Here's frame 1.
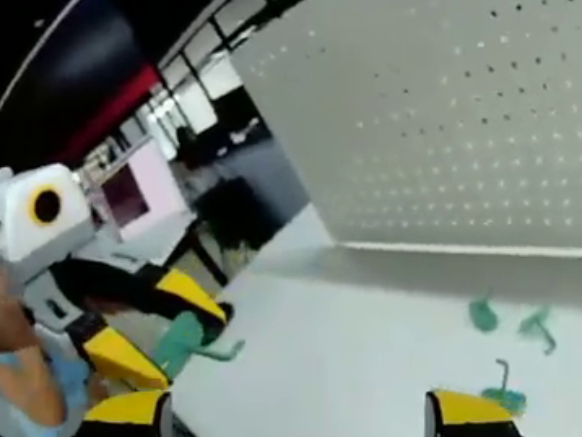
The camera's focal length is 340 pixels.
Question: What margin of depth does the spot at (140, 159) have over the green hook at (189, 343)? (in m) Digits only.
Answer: 0.685

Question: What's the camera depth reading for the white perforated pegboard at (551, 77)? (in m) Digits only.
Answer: 0.226

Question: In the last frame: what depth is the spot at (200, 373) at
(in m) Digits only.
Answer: 0.490

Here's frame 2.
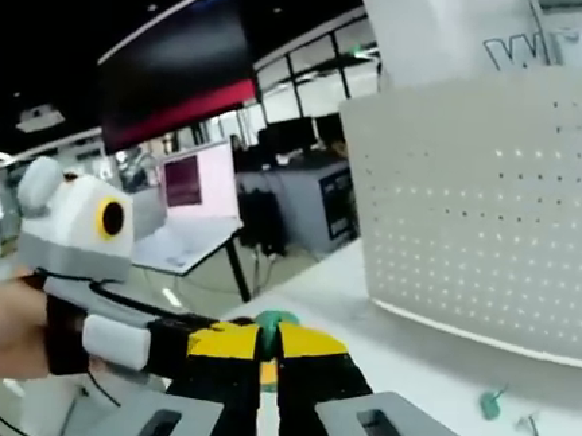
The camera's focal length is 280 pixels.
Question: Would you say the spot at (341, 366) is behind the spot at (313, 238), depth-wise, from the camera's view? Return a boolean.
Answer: false

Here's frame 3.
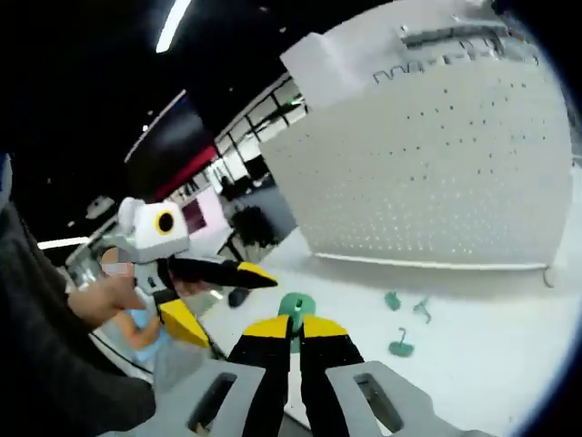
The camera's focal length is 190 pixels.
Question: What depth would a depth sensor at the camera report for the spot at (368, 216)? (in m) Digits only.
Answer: 0.392

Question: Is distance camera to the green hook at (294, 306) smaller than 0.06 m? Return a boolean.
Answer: false

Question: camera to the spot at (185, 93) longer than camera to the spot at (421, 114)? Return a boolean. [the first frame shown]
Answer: true

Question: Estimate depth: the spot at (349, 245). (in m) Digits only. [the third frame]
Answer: 0.478

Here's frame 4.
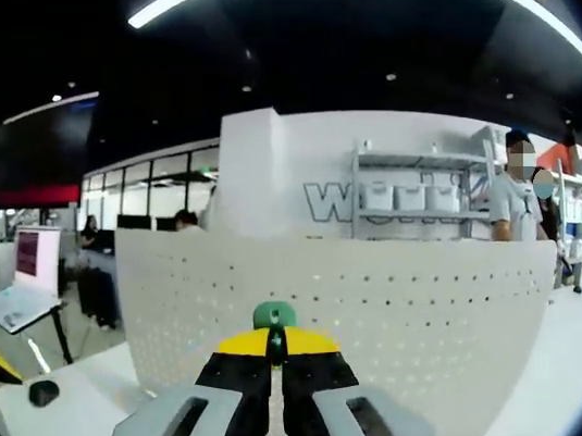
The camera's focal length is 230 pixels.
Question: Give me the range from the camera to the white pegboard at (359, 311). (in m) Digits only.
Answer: 0.223

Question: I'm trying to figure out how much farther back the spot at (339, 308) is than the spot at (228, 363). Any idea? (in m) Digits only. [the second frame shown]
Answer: 0.455

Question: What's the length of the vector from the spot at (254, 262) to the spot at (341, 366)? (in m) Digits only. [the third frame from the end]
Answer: 2.683

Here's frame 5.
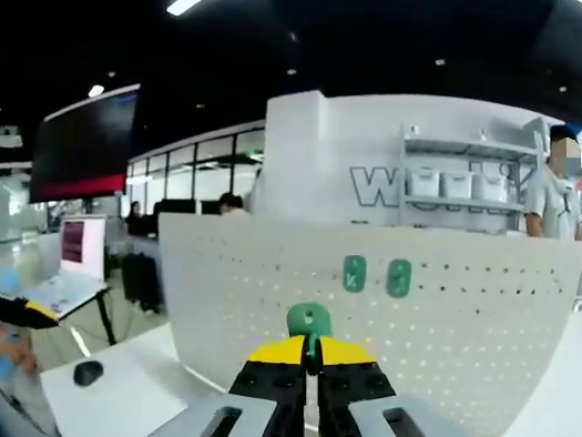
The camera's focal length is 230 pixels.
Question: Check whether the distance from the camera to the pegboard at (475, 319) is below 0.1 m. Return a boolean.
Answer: false

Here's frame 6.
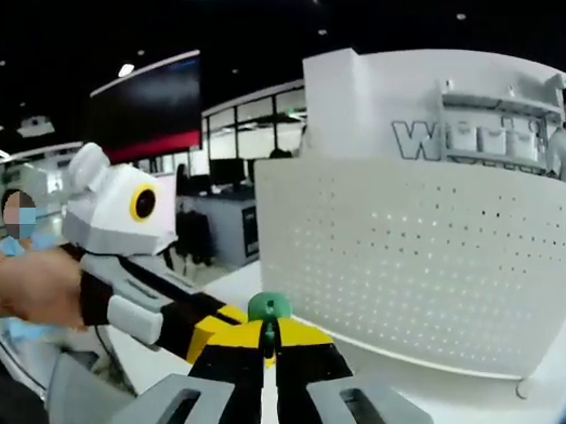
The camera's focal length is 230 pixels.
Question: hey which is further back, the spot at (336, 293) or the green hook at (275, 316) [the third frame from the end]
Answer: spot at (336, 293)

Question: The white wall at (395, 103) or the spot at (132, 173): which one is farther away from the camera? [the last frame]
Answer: white wall at (395, 103)

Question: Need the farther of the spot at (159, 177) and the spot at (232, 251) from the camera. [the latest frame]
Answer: spot at (232, 251)

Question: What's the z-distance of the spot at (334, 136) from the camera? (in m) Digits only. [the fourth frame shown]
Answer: 2.702

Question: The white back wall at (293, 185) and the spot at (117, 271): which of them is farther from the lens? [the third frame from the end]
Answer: white back wall at (293, 185)

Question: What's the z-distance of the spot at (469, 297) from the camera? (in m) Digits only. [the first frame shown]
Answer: 0.356

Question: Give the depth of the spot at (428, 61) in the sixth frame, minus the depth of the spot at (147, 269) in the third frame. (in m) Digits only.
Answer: 1.712

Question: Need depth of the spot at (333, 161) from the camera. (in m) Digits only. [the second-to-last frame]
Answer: 2.805

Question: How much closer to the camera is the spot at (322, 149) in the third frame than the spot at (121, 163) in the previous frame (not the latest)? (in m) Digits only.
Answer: 0.169

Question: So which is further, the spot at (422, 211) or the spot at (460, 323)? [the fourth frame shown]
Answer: spot at (422, 211)

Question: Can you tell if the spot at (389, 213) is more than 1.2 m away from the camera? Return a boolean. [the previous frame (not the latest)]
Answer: true

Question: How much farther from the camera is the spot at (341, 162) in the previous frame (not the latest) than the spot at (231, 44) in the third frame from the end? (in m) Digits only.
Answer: 1.098

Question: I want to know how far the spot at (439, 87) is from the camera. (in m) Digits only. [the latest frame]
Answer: 1.488

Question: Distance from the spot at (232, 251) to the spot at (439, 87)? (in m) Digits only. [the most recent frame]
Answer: 2.837

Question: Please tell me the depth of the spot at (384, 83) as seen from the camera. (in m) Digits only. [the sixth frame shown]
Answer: 2.310

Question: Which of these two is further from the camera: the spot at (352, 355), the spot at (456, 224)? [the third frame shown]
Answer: spot at (456, 224)

